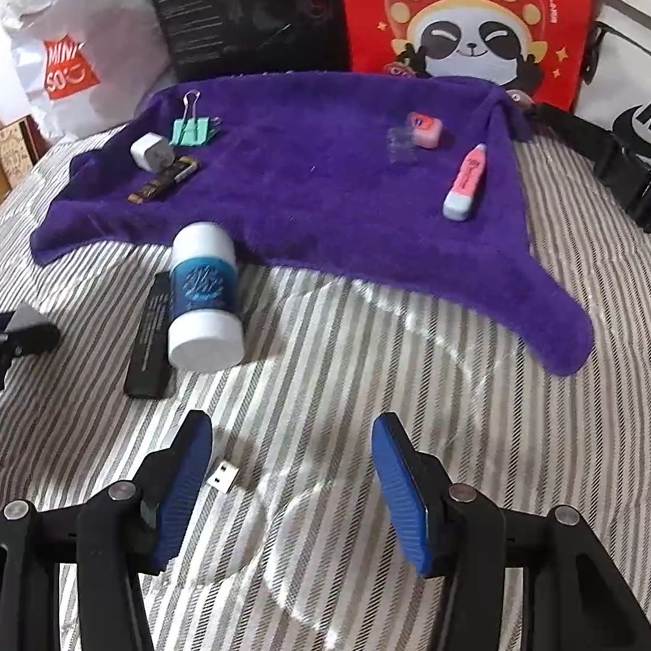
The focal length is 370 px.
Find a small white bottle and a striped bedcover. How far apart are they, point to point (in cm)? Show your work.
Small white bottle: pixel (205, 338), depth ≈ 15.9 cm
Striped bedcover: pixel (292, 592), depth ≈ 12.2 cm
Offset across the image ≈ 10.9 cm
Depth offset = 15.9 − 12.2 = 3.7 cm
Straight-line distance = √(offset across the image² + depth offset²) = √(10.9² + 3.7²) = 11.5 cm
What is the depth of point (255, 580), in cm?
12.7
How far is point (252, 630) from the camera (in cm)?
11.4
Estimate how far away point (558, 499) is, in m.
0.120
